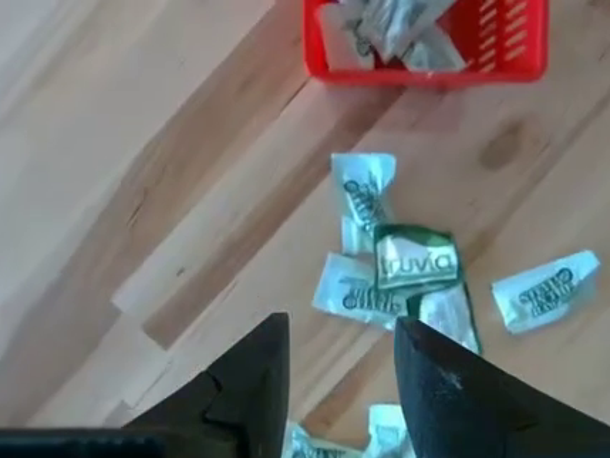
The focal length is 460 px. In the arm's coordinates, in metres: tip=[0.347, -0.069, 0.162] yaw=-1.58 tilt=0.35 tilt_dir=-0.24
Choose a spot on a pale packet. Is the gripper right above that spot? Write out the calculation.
Pale packet: at (349, 297)
Where the gripper would land: (301, 291)
Gap right in the image ~ 0.028 m
Gap up in the image ~ -0.004 m
Image right, in the arm's axes = (cos(yaw), sin(yaw)) = (cos(-1.58), sin(-1.58)) = (-0.009, -1.000)
Image up, in the arm's axes = (-sin(yaw), cos(yaw)) = (1.000, -0.009)
Move = gap right * image right + gap up * image up = 0.028 * (-0.009, -1.000) + (-0.004) * (1.000, -0.009) = (-0.004, -0.028) m
New position = tip + move = (0.347, -0.069) + (-0.004, -0.028) = (0.343, -0.097) m
Length of the move = sqrt((-0.004)**2 + (-0.028)**2) = 0.028 m
Lined up (within 0.02 m)? 0.028 >= 0.02, so no
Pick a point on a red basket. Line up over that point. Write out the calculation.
Red basket: at (494, 27)
Where the gripper would land: (301, 291)
Gap right in the image ~ 0.105 m
Gap up in the image ~ 0.145 m
Image right, in the arm's axes = (cos(yaw), sin(yaw)) = (cos(-1.58), sin(-1.58)) = (-0.009, -1.000)
Image up, in the arm's axes = (-sin(yaw), cos(yaw)) = (1.000, -0.009)
Move = gap right * image right + gap up * image up = 0.105 * (-0.009, -1.000) + 0.145 * (1.000, -0.009) = (0.144, -0.106) m
New position = tip + move = (0.347, -0.069) + (0.144, -0.106) = (0.491, -0.175) m
Length of the move = sqrt(0.144**2 + (-0.106)**2) = 0.179 m
Lined up before moving (within 0.02 m)? 0.179 >= 0.02, so no
